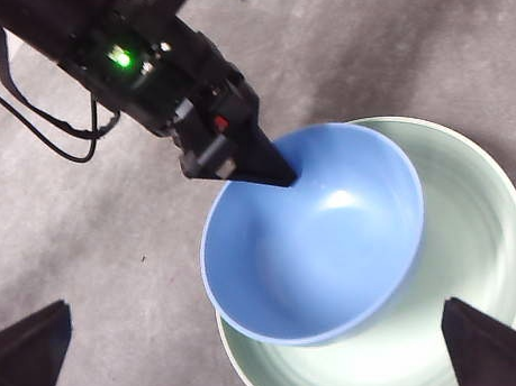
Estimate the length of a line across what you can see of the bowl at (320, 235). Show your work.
True size ≈ 13.7 cm
Opposite edges: (224, 317), (405, 154)
Apparent size = √((405 - 224)² + (317 - 154)²) = 244 px
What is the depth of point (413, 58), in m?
0.380
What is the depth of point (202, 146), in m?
0.284
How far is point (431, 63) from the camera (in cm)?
37.0
